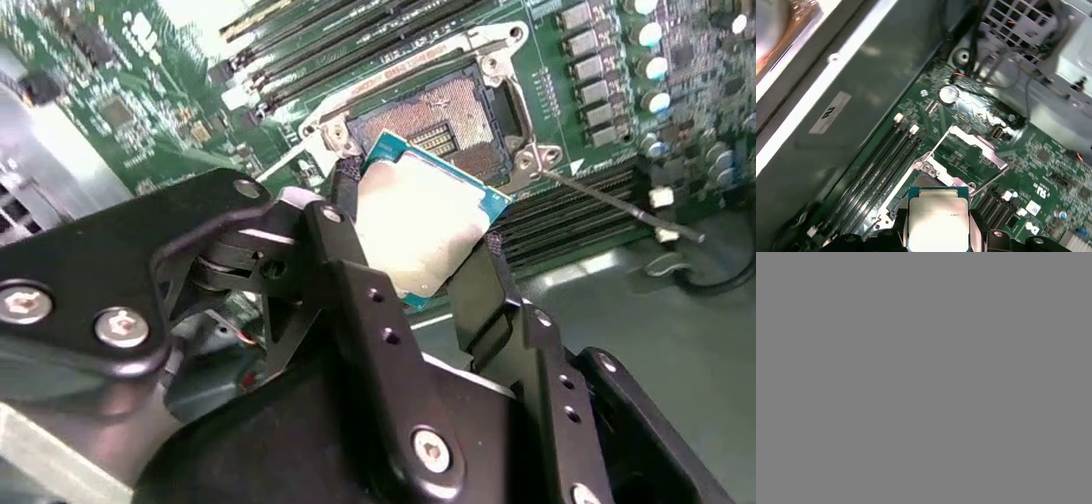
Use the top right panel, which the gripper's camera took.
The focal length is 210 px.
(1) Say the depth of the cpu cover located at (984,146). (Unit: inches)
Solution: approx. 8.9 inches
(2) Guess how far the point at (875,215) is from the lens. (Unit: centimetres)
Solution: approx. 22.0 centimetres
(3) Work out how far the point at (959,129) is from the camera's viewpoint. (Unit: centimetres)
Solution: approx. 22.7 centimetres
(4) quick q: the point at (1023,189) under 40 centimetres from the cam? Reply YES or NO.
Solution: YES
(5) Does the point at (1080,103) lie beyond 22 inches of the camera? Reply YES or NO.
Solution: NO
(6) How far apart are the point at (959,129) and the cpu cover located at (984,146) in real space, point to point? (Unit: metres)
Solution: approx. 0.033 metres
